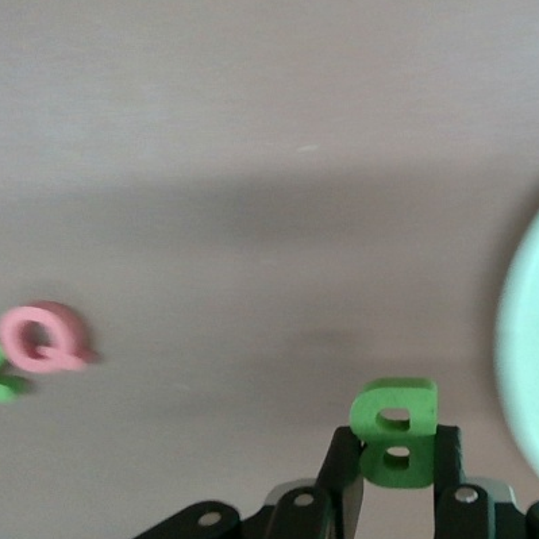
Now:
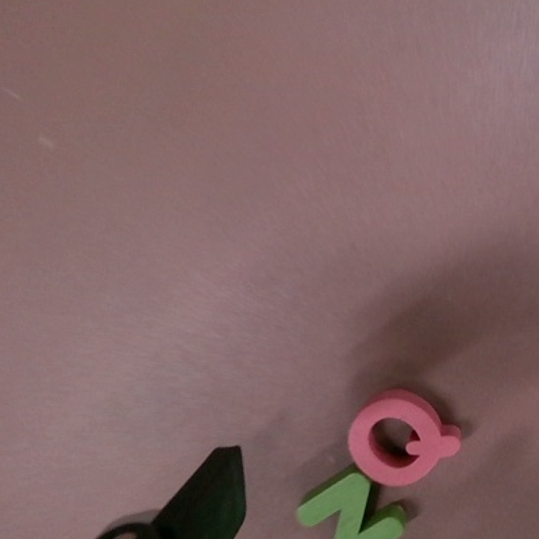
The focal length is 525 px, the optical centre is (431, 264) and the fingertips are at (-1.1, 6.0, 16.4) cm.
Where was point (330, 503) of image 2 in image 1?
out of view
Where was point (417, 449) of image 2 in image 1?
[48, 353]
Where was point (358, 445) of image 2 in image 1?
[5, 327]
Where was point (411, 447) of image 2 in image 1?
[44, 350]
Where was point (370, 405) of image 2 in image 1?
[28, 307]
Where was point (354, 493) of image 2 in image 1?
out of view
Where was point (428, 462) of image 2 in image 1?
[53, 365]
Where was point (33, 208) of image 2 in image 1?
out of view
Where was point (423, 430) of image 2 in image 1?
[61, 343]
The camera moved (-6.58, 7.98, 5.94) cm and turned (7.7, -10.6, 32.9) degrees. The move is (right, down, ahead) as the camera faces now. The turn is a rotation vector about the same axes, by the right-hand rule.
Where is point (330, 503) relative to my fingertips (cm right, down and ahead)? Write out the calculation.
Match in image 1: out of view, so can't triangulate
Depth ≈ 18.8 cm
Right of the camera = (x - centre x) × depth / focal length = (330 - 431) × 18.8 / 525 = -3.6 cm
Down from the camera = (y - centre y) × depth / focal length = (503 - 264) × 18.8 / 525 = 8.6 cm
From the fingertips = (right, down, depth) - fingertips = (-3.6, 8.6, 18.8) - (-1.1, 6.0, 16.4) = (-2.5, 2.6, 2.4) cm
Between the fingers? no
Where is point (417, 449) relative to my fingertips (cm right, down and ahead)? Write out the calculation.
Match in image 1: (48, 353)
Lens distortion: small
With the camera's turn undone = (48, 353) rotated by (-7.7, 10.6, -32.9) degrees = (280, 574)
Parallax in x = 280 - 417 = -137 px
Pixels from centre = 280 - 431 = -151 px
Depth = (focal length × move right - pixels from centre × move ahead) / parallax = (525 × (-6.58) - (-151) × 5.94) / (-137) = (-3454.5 - (-896.94)) / (-137) = -2557.56 / (-137) = 18.7 cm
Right of the camera = (x - centre x) × depth / focal length = (417 - 431) × 18.7 / 525 = -0.5 cm
Down from the camera = (y - centre y) × depth / focal length = (449 - 264) × 18.7 / 525 = 6.6 cm
From the fingertips = (right, down, depth) - fingertips = (-0.5, 6.6, 18.7) - (-1.1, 6.0, 16.4) = (0.6, 0.6, 2.3) cm
Between the fingers? no
